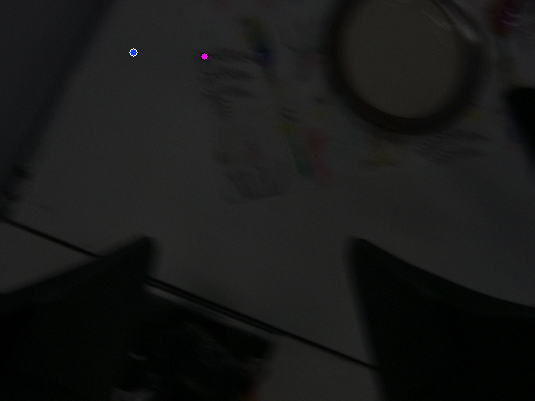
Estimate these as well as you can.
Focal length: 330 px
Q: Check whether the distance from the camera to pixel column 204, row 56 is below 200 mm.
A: No.
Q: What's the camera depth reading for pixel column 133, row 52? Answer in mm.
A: 398 mm.
